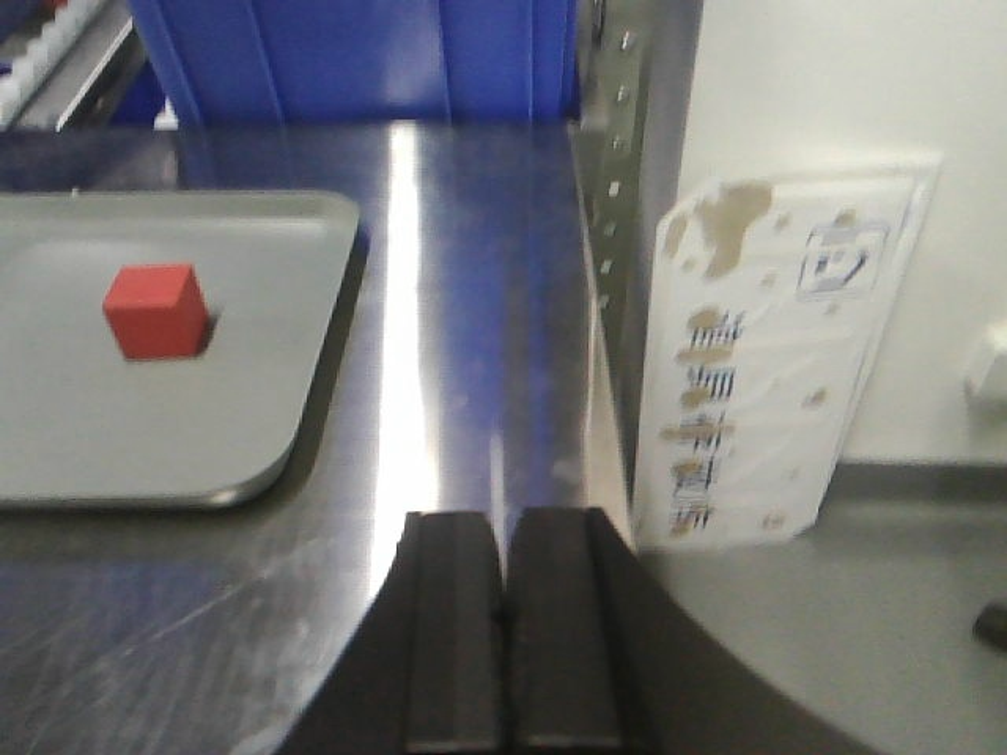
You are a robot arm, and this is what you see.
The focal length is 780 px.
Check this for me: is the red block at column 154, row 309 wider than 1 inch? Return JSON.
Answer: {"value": true}
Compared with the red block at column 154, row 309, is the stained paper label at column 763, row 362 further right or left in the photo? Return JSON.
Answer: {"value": "right"}
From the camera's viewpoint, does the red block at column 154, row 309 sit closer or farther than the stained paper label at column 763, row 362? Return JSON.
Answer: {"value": "closer"}
